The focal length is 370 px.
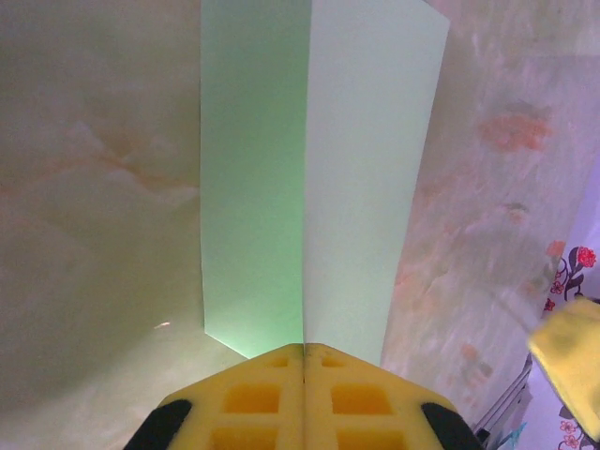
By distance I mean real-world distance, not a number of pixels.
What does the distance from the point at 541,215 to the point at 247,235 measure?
1.207 feet

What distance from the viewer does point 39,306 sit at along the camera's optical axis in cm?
7.4

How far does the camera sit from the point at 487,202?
243mm

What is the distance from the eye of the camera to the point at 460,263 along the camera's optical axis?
23.9cm

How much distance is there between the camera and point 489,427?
49.7cm

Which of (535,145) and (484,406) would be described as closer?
(535,145)

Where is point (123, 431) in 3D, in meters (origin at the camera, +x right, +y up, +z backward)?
(-0.047, -0.054, -0.096)

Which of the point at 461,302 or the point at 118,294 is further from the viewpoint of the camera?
the point at 461,302

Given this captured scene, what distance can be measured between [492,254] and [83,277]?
0.932ft

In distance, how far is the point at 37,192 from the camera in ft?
0.225

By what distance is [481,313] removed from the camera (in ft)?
1.007

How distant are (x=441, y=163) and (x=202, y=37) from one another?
13.4 centimetres

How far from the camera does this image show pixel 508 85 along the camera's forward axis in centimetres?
21.4

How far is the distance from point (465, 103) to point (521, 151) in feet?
0.372

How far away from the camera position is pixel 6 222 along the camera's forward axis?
0.219 feet

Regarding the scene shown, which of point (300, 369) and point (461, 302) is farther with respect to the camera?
point (461, 302)

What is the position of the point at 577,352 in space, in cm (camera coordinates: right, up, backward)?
(10.9, -5.1, -14.4)
